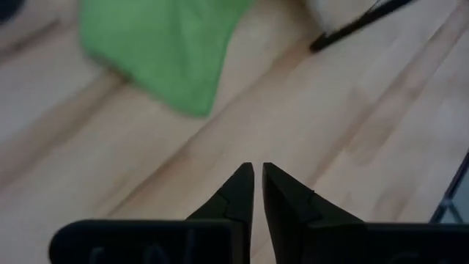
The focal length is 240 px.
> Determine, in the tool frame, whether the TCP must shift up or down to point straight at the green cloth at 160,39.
up
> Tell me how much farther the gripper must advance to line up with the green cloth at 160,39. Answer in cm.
14.1
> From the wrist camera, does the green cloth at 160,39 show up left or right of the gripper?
left
